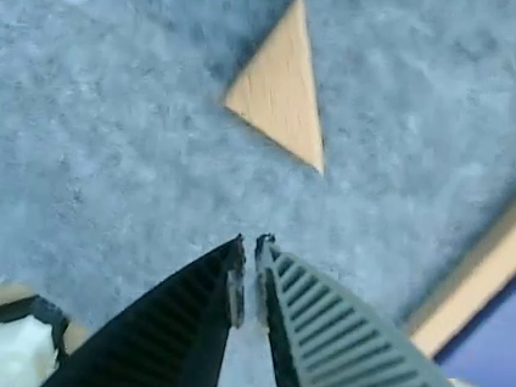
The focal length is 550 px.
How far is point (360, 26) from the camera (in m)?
0.144
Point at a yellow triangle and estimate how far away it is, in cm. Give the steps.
Pixel: (273, 95)
Opposite edges: (226, 94), (314, 82)
Size in the image = √((314 - 226)² + (94 - 82)²) = 89 px
Physical size ≈ 2.3 cm
Distance from the camera = focal length × physical size / size in the image = 550 × 2.3 / 89 = 14.2 cm
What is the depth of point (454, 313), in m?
0.180
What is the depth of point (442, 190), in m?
0.164
